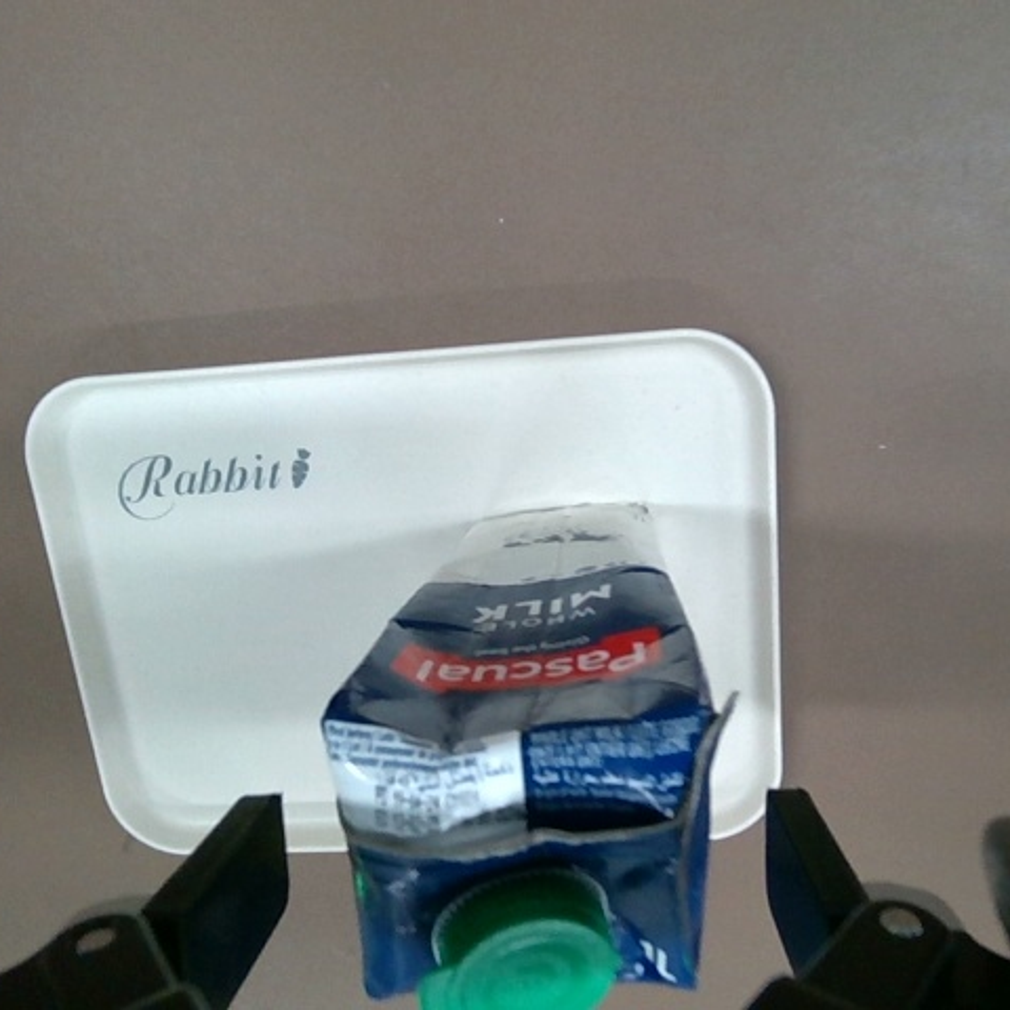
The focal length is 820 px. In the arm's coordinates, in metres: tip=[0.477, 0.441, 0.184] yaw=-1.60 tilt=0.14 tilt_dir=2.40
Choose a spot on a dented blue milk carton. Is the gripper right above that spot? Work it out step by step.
Dented blue milk carton: at (520, 737)
Where the gripper would land: (526, 804)
Offset right in the image ≈ 0.003 m
Offset up in the image ≈ 0.027 m
Image right, in the arm's axes = (cos(yaw), sin(yaw)) = (cos(-1.60), sin(-1.60)) = (-0.029, -1.000)
Image up, in the arm's axes = (-sin(yaw), cos(yaw)) = (1.000, -0.029)
Move = offset right * image right + offset up * image up = 0.003 * (-0.029, -1.000) + 0.027 * (1.000, -0.029) = (0.027, -0.004) m
New position = tip + move = (0.477, 0.441) + (0.027, -0.004) = (0.504, 0.437) m
Length of the move = sqrt(0.027^2 + (-0.004)^2) = 0.027 m
Lined up (within 0.02 m)? 0.027 >= 0.02, so no
